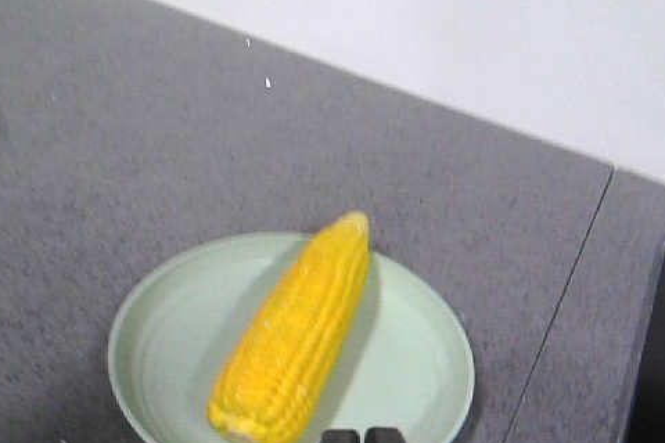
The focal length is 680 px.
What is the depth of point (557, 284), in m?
0.495
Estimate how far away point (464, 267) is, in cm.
49.1
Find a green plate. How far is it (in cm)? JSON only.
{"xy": [406, 371], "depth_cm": 39.7}
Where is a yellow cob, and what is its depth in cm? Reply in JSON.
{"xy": [270, 384], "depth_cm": 32.4}
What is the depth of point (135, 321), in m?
0.371
